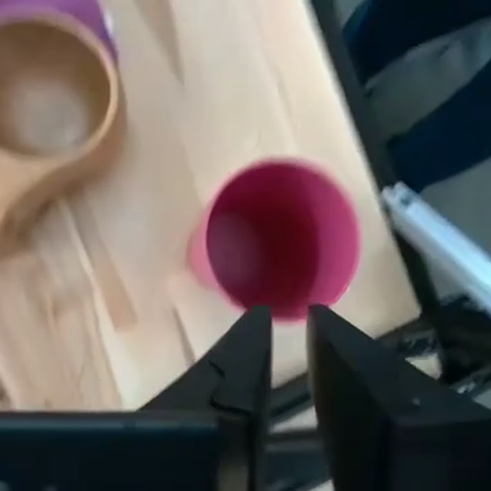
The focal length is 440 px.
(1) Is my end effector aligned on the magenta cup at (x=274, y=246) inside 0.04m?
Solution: no
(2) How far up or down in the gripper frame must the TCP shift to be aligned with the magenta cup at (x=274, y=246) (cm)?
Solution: down: 5
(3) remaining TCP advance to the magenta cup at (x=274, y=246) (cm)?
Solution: 21
